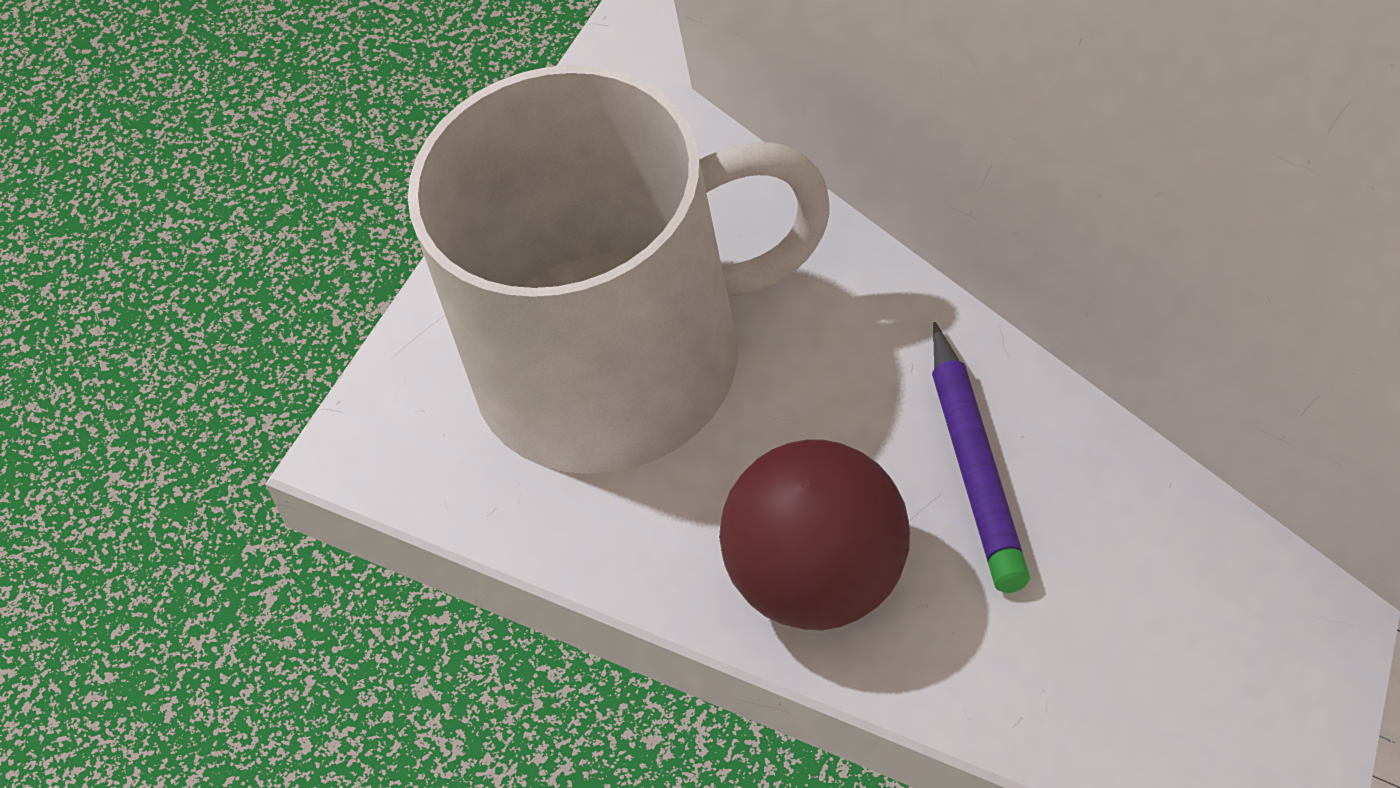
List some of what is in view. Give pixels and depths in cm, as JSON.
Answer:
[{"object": "pen", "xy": [978, 468], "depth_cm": 79.5}]

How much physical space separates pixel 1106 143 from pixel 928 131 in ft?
0.289

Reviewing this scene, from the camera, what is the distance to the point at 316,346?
174.3 centimetres

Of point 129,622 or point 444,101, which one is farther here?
point 444,101

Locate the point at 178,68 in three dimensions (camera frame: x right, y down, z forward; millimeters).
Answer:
(-375, -234, 1903)

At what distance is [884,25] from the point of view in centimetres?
77.1

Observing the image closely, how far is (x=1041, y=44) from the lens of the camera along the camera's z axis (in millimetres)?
709

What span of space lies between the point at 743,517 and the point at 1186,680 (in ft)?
0.445

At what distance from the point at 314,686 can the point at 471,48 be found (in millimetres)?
511

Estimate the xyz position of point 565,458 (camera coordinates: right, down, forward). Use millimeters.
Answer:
(-42, 20, 820)

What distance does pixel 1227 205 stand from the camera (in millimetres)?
689

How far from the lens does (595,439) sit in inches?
31.86

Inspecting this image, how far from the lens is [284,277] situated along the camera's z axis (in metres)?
1.780

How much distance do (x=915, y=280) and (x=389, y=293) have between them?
95.1 centimetres

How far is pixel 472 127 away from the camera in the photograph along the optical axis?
800 millimetres

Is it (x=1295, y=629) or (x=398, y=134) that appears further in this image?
(x=398, y=134)

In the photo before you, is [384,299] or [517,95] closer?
[517,95]

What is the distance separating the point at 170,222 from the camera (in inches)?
71.69
